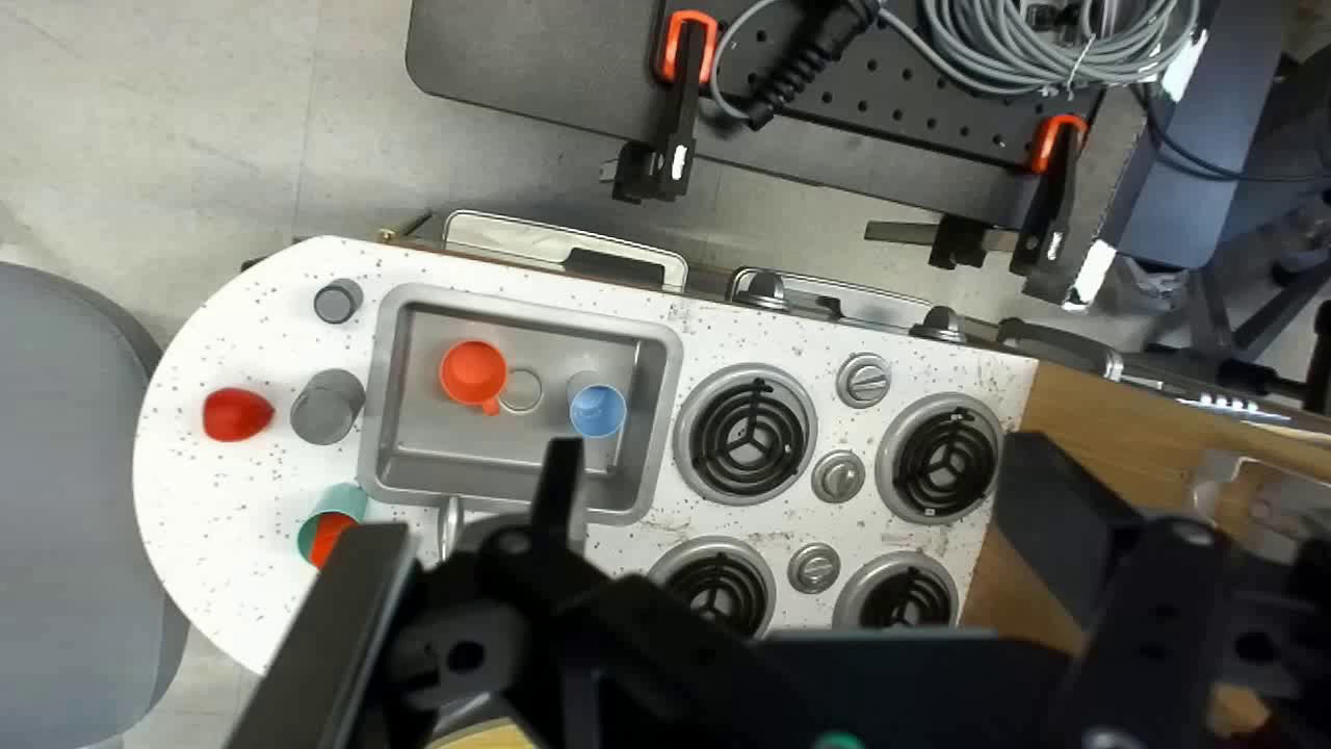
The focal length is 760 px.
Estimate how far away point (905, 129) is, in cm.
48.9
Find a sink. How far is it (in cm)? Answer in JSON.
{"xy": [468, 473], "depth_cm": 67.7}
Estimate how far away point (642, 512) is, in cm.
65.7
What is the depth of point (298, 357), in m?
0.597
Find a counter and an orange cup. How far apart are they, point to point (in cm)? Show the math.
Counter: pixel (223, 499), depth ≈ 61.2 cm
Orange cup: pixel (473, 372), depth ≈ 64.3 cm
Offset in the image plane ≈ 21.8 cm
Depth offset = 64.3 - 61.2 = 3.1 cm
Straight-line distance = sqrt(offset in the image plane^2 + depth offset^2) = sqrt(21.8^2 + 3.1^2) = 22.0 cm
